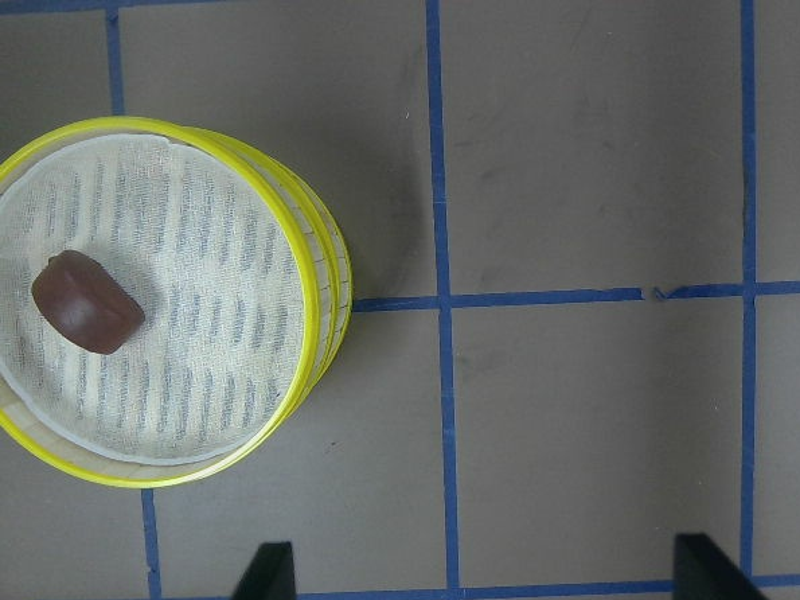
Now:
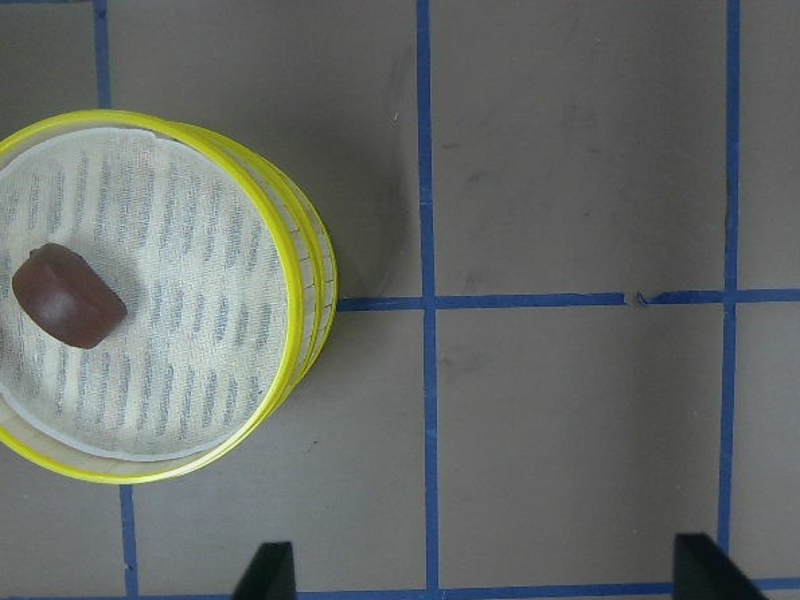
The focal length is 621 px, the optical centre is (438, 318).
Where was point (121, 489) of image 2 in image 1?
[142, 493]
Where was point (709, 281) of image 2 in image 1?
[727, 274]
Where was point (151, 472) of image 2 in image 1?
[172, 476]
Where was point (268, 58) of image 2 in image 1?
[279, 61]
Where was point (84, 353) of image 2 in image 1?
[103, 358]
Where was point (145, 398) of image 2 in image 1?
[165, 403]
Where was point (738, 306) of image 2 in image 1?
[758, 298]
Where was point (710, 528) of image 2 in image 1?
[732, 524]
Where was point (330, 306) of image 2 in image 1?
[345, 306]
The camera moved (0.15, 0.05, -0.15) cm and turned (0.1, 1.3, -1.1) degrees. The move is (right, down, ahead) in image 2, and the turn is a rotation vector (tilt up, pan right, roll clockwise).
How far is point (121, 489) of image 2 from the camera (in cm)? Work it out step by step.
Match in image 1: (142, 493)
Lens distortion: small
Corrected for the turn = (142, 493) rotated by (-0.1, -1.3, 1.1) degrees = (121, 490)
Shift in y = 490 - 489 = 1 px, too small to triangulate
Estimated depth ≈ 49.8 cm
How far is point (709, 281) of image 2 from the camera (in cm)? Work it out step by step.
Match in image 1: (727, 274)
Lens distortion: small
Corrected for the turn = (727, 274) rotated by (-0.1, -1.3, 1.1) degrees = (711, 281)
Shift in x = 711 - 709 = 2 px, too small to triangulate
Estimated depth ≈ 49.0 cm
